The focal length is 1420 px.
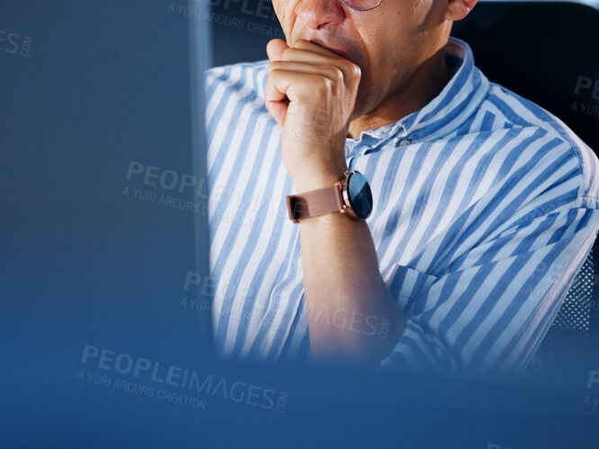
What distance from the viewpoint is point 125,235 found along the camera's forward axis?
2.72ft

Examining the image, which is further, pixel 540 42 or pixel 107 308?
pixel 540 42

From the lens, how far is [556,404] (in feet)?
2.32

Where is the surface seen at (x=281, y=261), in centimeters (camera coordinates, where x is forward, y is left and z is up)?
(165, 2, -4)

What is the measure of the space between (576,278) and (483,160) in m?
0.19

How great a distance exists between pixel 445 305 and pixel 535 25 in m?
0.40

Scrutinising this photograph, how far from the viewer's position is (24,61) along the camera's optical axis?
0.83 m

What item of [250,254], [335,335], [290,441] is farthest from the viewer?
[250,254]

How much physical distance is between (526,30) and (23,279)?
100 centimetres

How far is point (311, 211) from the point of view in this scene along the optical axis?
56.2 inches

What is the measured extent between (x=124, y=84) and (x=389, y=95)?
2.68ft

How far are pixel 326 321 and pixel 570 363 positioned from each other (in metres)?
0.32

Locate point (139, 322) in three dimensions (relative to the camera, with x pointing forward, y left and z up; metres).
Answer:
(0.83, 0.09, -0.06)

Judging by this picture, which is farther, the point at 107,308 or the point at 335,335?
the point at 335,335

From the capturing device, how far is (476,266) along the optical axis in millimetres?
1517

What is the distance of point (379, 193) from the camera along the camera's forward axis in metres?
1.63

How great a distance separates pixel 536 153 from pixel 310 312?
12.8 inches

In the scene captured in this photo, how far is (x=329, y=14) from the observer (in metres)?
1.50

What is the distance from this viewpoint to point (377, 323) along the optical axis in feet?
4.66

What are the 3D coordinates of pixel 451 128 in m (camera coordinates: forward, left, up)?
(1.59, -0.17, 0.11)

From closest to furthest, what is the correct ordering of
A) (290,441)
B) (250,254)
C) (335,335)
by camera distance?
(290,441), (335,335), (250,254)

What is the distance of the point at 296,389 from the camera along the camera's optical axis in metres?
0.73
